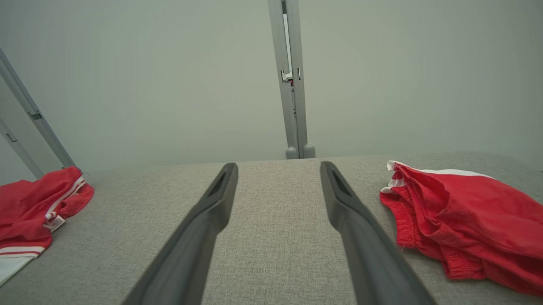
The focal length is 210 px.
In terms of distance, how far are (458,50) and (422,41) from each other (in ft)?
0.274

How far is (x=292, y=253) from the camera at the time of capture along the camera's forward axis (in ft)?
0.750

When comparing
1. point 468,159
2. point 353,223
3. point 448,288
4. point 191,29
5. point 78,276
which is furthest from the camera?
point 191,29

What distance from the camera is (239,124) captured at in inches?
25.98

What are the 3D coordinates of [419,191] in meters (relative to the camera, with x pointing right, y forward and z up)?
(0.154, 0.215, -0.042)

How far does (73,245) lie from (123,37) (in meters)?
0.532

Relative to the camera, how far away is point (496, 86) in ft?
1.569

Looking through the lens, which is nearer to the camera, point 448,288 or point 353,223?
point 353,223

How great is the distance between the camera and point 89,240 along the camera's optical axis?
0.284 meters

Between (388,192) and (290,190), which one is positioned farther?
(290,190)

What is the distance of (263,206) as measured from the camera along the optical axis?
300mm

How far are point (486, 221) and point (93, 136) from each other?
0.976 m

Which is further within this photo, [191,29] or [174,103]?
[174,103]

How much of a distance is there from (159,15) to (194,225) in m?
0.639

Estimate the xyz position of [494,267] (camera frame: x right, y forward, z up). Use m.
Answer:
(0.191, 0.167, -0.100)

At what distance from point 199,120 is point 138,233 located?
43.3 centimetres

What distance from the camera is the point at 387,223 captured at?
0.248 metres

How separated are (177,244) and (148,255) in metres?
0.242

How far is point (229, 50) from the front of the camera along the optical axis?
0.556 metres

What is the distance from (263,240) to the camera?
0.248 meters

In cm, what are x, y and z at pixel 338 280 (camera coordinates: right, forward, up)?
(6.5, 20.0, -12.5)

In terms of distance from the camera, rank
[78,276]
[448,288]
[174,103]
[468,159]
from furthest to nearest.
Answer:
[174,103]
[468,159]
[78,276]
[448,288]

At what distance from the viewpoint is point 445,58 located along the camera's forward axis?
0.480 metres
